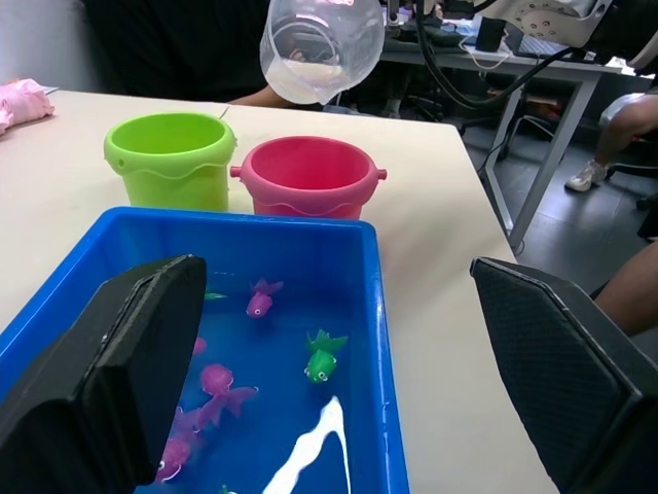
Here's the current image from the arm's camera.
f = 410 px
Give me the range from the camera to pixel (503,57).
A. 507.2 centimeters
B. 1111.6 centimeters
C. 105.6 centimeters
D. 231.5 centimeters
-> C
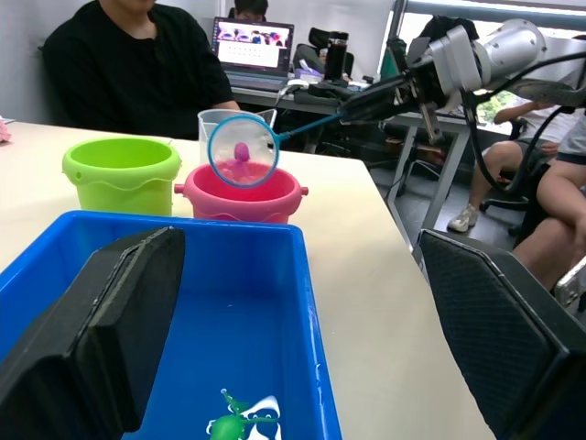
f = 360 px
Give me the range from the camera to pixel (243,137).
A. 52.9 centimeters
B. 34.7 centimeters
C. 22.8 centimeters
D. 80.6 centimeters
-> B
